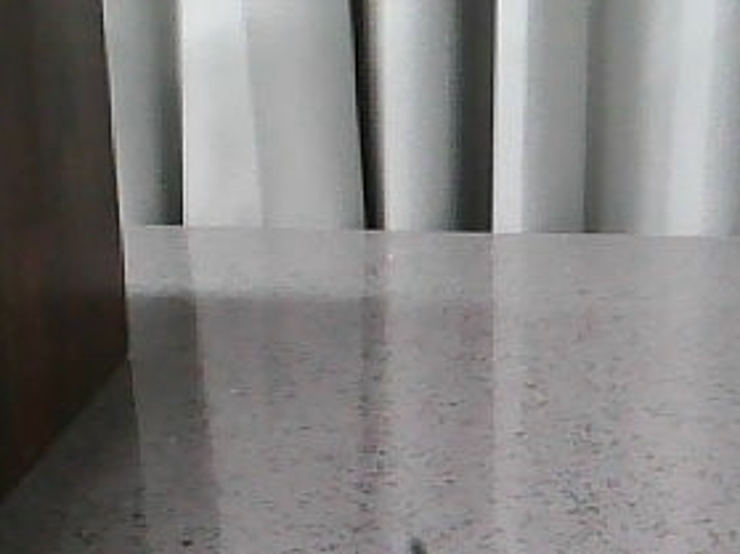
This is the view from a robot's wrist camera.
**Question:** Compared with the spot at <454, 3>, is the spot at <35, 104> farther from the camera? (yes/no)
**Answer:** no

**Question:** Please report the distance between the lens and the spot at <6, 499>.
**Answer:** 42.4 centimeters

**Question:** The spot at <685, 205> is how far from the camera?
**Answer:** 75.1 centimeters

**Question:** Quick check: how far is the spot at <35, 104> from the spot at <247, 261>?
**Answer:** 27.7 centimeters

**Question:** Give me the range from the camera to the spot at <11, 271>.
**Answer:** 42.6 centimeters

**Question:** Range to the spot at <667, 512>?
**Answer:** 39.9 centimeters

**Question:** Quick one: depth of the spot at <247, 261>?
**Answer:** 71.4 centimeters

